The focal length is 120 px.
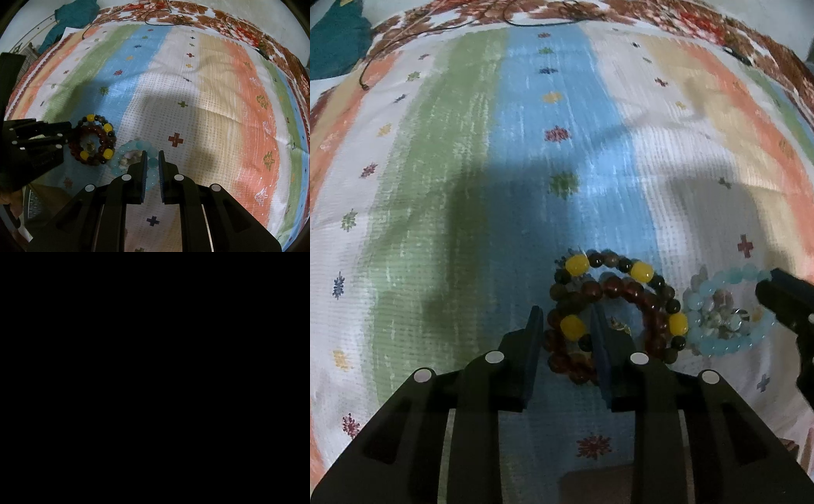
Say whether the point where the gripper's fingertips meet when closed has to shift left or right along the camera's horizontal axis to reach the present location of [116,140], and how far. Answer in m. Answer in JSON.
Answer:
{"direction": "left", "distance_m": 0.056}

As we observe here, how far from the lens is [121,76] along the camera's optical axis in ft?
0.71

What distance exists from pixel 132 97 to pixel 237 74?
25.1 centimetres

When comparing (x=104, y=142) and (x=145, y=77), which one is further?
(x=145, y=77)

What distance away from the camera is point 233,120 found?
169 mm

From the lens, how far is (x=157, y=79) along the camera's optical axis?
20.4 centimetres

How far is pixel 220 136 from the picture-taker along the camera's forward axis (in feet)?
0.52

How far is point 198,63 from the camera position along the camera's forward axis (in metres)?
0.23

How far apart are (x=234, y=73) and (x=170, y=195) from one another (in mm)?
294

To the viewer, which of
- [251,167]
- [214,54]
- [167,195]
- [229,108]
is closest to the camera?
[167,195]

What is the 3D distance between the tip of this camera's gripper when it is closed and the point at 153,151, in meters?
0.02

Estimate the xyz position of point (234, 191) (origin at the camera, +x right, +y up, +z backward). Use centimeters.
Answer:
(11.7, -9.4, -12.7)

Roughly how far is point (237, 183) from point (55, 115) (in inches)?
13.83

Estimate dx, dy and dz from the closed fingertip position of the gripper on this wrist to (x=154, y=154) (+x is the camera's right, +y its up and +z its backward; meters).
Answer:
(-0.001, 0.003, -0.014)

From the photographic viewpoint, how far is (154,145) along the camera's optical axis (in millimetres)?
160

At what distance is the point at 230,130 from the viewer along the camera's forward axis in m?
0.16

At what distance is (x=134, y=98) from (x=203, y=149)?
133 millimetres

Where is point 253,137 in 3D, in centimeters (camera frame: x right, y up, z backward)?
(17.2, -1.9, -15.6)

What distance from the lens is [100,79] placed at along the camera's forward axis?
22.1cm

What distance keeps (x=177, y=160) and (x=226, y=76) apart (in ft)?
0.70

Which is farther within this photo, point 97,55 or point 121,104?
point 97,55

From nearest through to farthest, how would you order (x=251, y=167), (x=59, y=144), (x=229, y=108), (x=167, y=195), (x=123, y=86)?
(x=167, y=195) → (x=59, y=144) → (x=251, y=167) → (x=229, y=108) → (x=123, y=86)

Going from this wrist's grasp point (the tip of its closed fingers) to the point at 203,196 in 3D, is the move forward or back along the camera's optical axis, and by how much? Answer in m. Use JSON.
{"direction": "back", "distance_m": 0.064}

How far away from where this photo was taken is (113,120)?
0.586 feet

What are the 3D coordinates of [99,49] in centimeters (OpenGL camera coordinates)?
(-17.2, 23.9, -28.2)

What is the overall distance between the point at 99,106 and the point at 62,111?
91 mm
